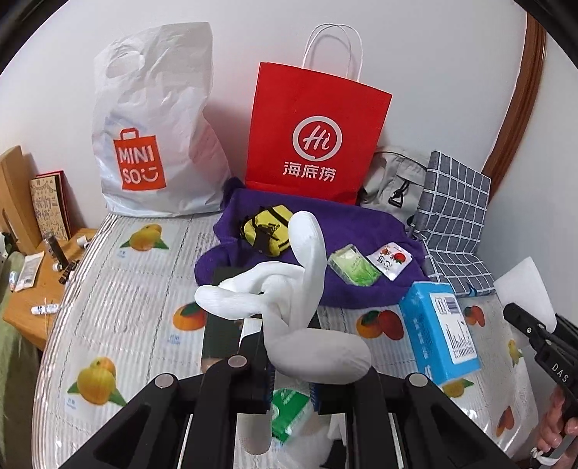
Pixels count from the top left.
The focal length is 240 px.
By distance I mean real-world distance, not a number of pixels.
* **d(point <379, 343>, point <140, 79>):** 19 inches.
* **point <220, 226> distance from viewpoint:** 14 inches.
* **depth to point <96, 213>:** 21 inches.
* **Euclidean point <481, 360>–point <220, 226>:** 20 inches.
